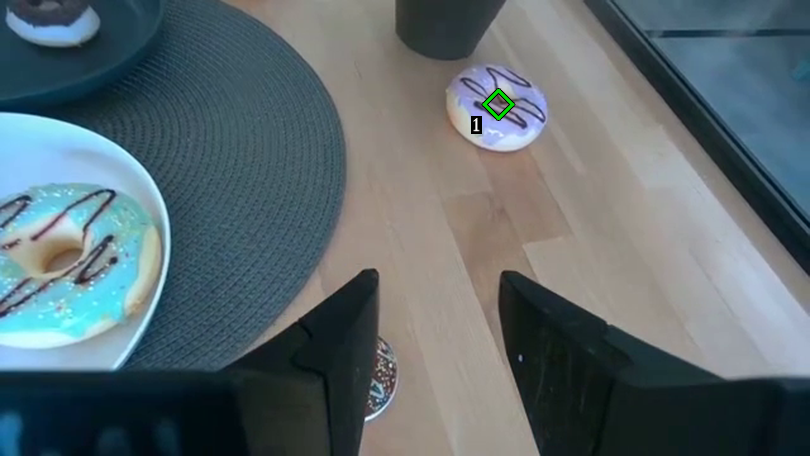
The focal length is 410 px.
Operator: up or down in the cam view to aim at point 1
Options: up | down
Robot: up
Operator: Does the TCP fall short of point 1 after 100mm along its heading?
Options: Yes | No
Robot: Yes
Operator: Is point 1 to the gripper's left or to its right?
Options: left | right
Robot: right
